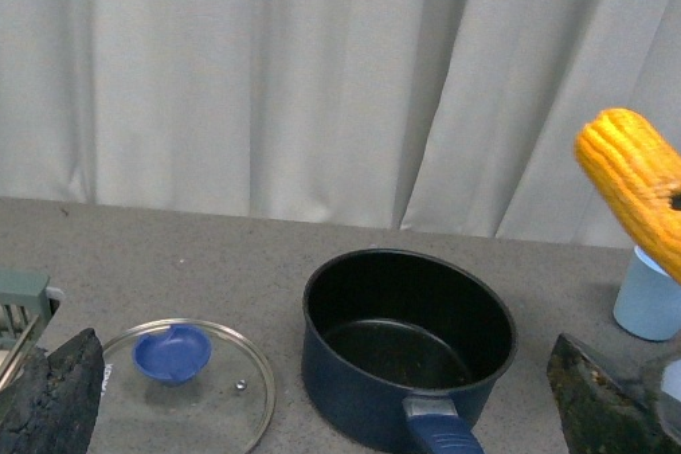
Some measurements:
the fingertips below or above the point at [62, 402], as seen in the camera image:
above
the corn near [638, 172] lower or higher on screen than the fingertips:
higher
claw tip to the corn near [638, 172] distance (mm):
321
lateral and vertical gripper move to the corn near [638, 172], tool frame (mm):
217 right, 55 down
